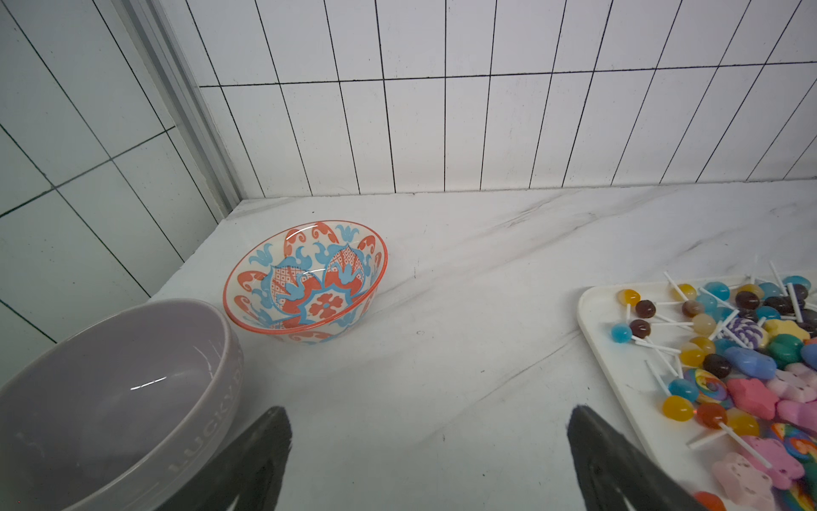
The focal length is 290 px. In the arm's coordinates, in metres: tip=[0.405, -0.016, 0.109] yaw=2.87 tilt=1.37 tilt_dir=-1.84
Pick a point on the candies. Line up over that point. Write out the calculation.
Candies: at (751, 376)
Spot straight below the gripper: (427, 506)
Gap right in the image ≈ 0.214 m
Gap up in the image ≈ 0.059 m
Image right, in the arm's axes = (cos(yaw), sin(yaw)) = (cos(2.87), sin(2.87)) = (-0.963, 0.268)
Image up, in the arm's axes = (-sin(yaw), cos(yaw)) = (-0.268, -0.963)
Move = gap right * image right + gap up * image up = 0.214 * (-0.963, 0.268) + 0.059 * (-0.268, -0.963) = (-0.222, 0.001) m
Target = tip + move = (0.405, -0.016) + (-0.222, 0.001) = (0.183, -0.015) m
Distance to move = sqrt((-0.222)^2 + 0.001^2) = 0.222 m
Lined up to begin with (within 0.02 m)? 0.222 >= 0.02, so no
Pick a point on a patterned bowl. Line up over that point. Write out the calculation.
Patterned bowl: at (304, 279)
Spot straight below the gripper: (427, 506)
Gap right in the image ≈ -0.108 m
Gap up in the image ≈ 0.146 m
Image right, in the arm's axes = (cos(yaw), sin(yaw)) = (cos(2.87), sin(2.87)) = (-0.963, 0.268)
Image up, in the arm's axes = (-sin(yaw), cos(yaw)) = (-0.268, -0.963)
Move = gap right * image right + gap up * image up = -0.108 * (-0.963, 0.268) + 0.146 * (-0.268, -0.963) = (0.065, -0.170) m
Target = tip + move = (0.405, -0.016) + (0.065, -0.170) = (0.470, -0.186) m
Distance to move = sqrt(0.065^2 + (-0.170)^2) = 0.182 m
Lined up to begin with (within 0.02 m)? 0.182 >= 0.02, so no
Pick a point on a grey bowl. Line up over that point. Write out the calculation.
Grey bowl: at (111, 398)
Spot straight below the gripper: (427, 506)
Gap right in the image ≈ -0.183 m
Gap up in the image ≈ 0.039 m
Image right, in the arm's axes = (cos(yaw), sin(yaw)) = (cos(2.87), sin(2.87)) = (-0.963, 0.268)
Image up, in the arm's axes = (-sin(yaw), cos(yaw)) = (-0.268, -0.963)
Move = gap right * image right + gap up * image up = -0.183 * (-0.963, 0.268) + 0.039 * (-0.268, -0.963) = (0.166, -0.087) m
Target = tip + move = (0.405, -0.016) + (0.166, -0.087) = (0.571, -0.103) m
Distance to move = sqrt(0.166^2 + (-0.087)^2) = 0.187 m
Lined up to begin with (within 0.02 m)? 0.187 >= 0.02, so no
